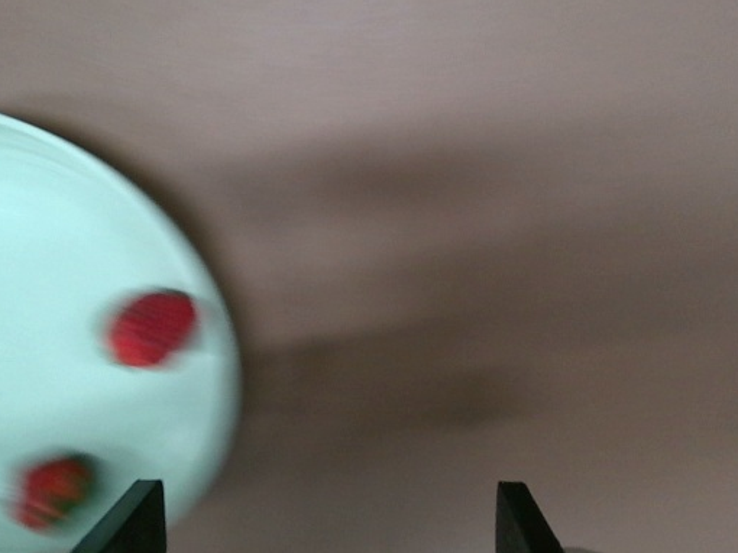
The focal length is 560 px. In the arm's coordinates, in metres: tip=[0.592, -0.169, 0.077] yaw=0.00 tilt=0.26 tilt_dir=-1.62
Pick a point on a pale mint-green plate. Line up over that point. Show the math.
Pale mint-green plate: at (26, 239)
Going straight down, the gripper lands at: (345, 359)
Error right in the picture ≈ -0.126 m
Error up in the picture ≈ 0.057 m
Picture right, in the arm's axes = (cos(yaw), sin(yaw)) = (cos(0.00), sin(0.00)) = (1.000, 0.000)
Picture up, in the arm's axes = (-sin(yaw), cos(yaw)) = (0.000, 1.000)
Move = error right × picture right + error up × picture up = -0.126 × (1.000, 0.000) + 0.057 × (0.000, 1.000) = (-0.126, 0.057) m
Goal = tip + move = (0.592, -0.169) + (-0.126, 0.057) = (0.466, -0.112) m
Length of the move = √((-0.126)² + 0.057²) = 0.138 m
Lined up already (within 0.02 m)? 0.138 ≥ 0.02, so no
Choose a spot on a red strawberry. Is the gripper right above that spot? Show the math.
Red strawberry: at (152, 326)
Going straight down, the gripper lands at: (345, 359)
Error right in the picture ≈ -0.071 m
Error up in the picture ≈ 0.029 m
Picture right, in the arm's axes = (cos(yaw), sin(yaw)) = (cos(0.00), sin(0.00)) = (1.000, 0.000)
Picture up, in the arm's axes = (-sin(yaw), cos(yaw)) = (0.000, 1.000)
Move = error right × picture right + error up × picture up = -0.071 × (1.000, 0.000) + 0.029 × (0.000, 1.000) = (-0.071, 0.029) m
Goal = tip + move = (0.592, -0.169) + (-0.071, 0.029) = (0.521, -0.140) m
Length of the move = √((-0.071)² + 0.029²) = 0.077 m
Lined up (within 0.02 m)? 0.077 ≥ 0.02, so no
